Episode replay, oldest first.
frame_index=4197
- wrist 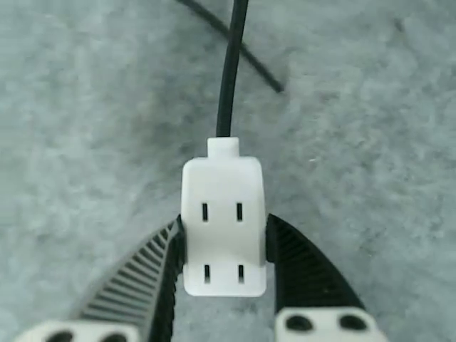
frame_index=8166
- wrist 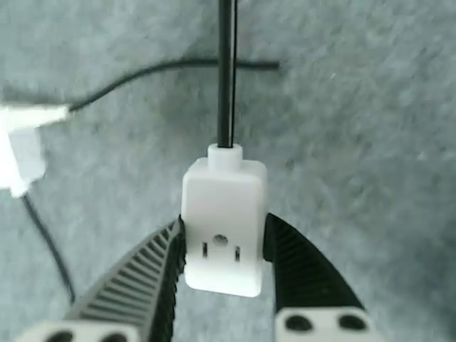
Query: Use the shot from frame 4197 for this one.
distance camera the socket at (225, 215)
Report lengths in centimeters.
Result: 11.7 cm
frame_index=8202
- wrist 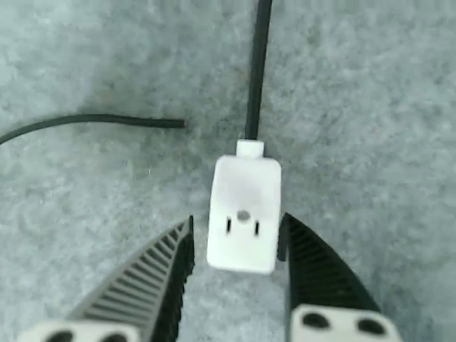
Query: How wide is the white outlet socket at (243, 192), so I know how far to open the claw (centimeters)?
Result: 2.9 cm
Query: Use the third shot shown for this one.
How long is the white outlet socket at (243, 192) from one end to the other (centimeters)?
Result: 5.6 cm
